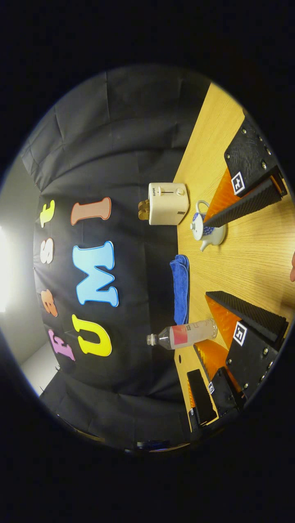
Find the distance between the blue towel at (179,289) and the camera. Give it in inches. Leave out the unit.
22.8
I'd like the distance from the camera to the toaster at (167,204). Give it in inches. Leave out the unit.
17.0
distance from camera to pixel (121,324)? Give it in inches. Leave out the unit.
25.7
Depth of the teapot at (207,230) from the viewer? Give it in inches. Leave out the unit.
9.2
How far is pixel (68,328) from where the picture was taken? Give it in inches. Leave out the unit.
25.2
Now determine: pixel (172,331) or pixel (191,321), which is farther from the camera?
pixel (191,321)
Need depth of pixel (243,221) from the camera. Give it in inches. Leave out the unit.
6.8
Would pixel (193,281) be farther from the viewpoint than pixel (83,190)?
no
